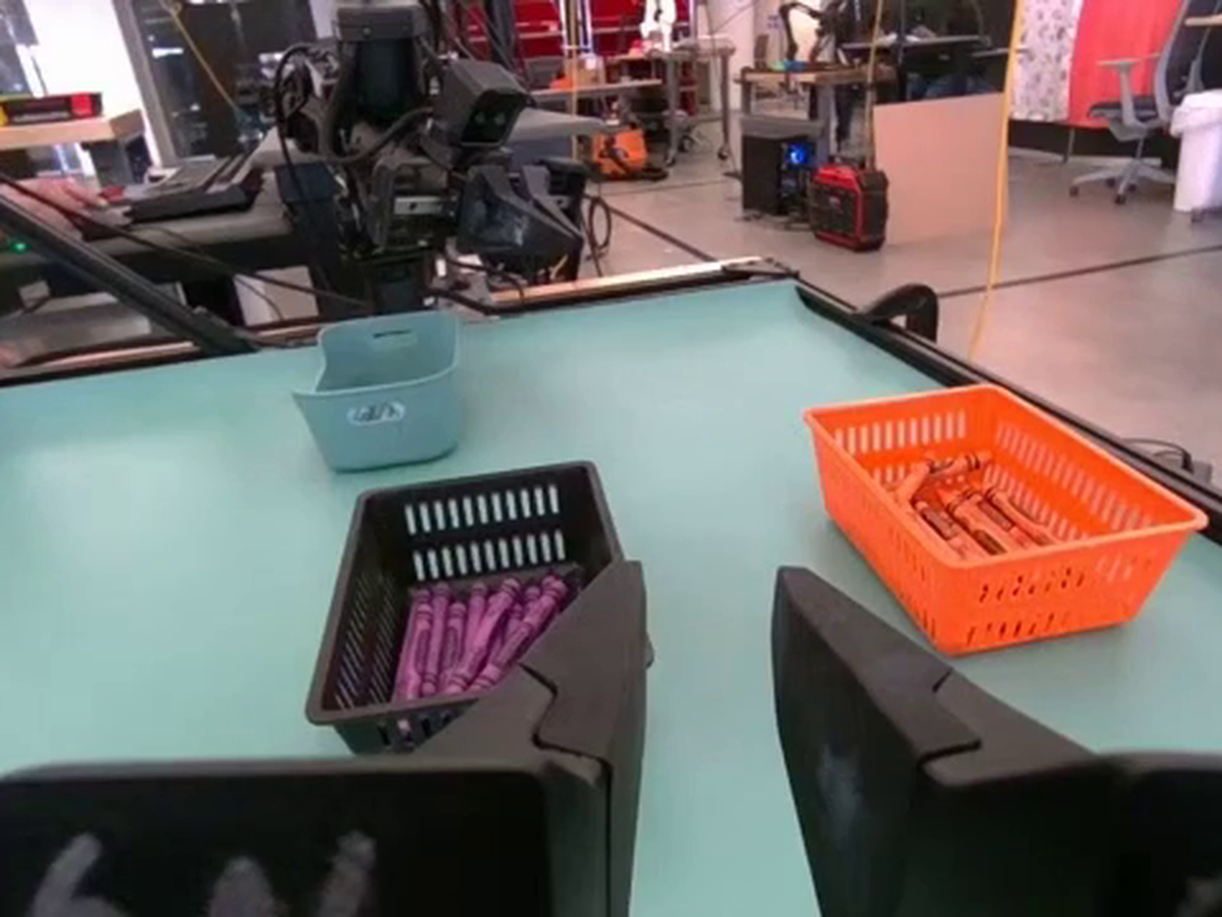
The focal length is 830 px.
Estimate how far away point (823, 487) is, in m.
0.445
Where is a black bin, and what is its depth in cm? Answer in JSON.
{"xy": [487, 526], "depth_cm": 40.2}
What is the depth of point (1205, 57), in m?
3.745
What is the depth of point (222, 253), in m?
1.037
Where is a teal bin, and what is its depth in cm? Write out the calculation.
Pixel: (380, 408)
Opposite edges: (297, 401), (454, 384)
Size in the image = √((454 − 297)² + (401 − 384)²) = 158 px
Real size ≈ 9.6 cm
Depth = focal length × real size / size in the image = 830 × 9.6 / 158 = 50.4 cm
